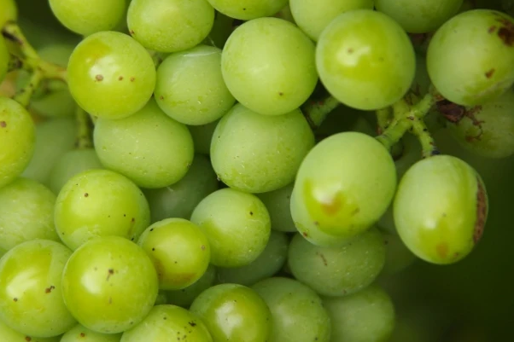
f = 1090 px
Operator: I need the actual distance from the green grape at (342, 188) to the grape stem at (84, 129), not the on-screen one.
Robot: 5.3 centimetres
Operator: In terms of depth, which comes first from the camera: the green grape at (342, 188) or the grape stem at (84, 129)?
Robot: the green grape
Operator: Depth of the surface at (160, 76) from the viewer?
Robot: 16.0 centimetres
Operator: What's the camera depth reading for the surface at (138, 190)?
Robot: 16.0 centimetres
Operator: How far is the surface at (47, 134) from me, looking through this camera?
Robot: 18.2 centimetres
